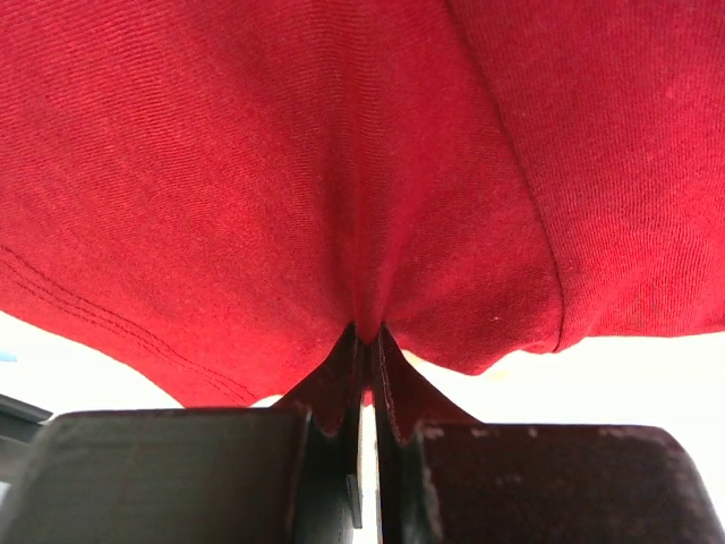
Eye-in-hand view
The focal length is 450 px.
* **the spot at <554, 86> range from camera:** 8.8 cm
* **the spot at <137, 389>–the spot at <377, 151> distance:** 15.1 cm
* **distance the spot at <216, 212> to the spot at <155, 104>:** 2.9 cm
